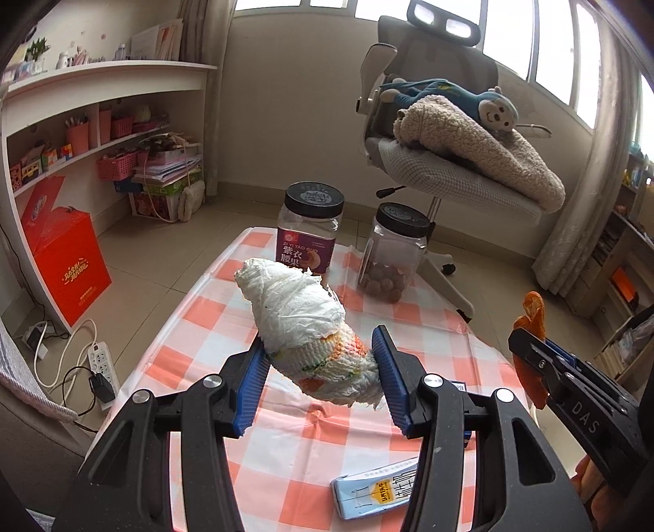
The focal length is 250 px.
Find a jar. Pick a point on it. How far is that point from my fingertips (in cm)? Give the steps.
Where the fingertips would meet: at (321, 337), depth ≈ 13.1 cm
Jar: at (396, 244), depth ≈ 38.9 cm
Ahead = object depth − fingertip depth = 38.9 − 13.1 = 25.8 cm
Right of the fingertips ≈ 11.9 cm
Down from the fingertips ≈ -7.7 cm
Total distance = √(ahead² + right² + down²) = √(25.8² + 11.9² + (-7.7)²) = 29.4 cm
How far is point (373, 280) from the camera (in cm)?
44.7
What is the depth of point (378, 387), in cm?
10.3
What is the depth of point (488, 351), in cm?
38.0
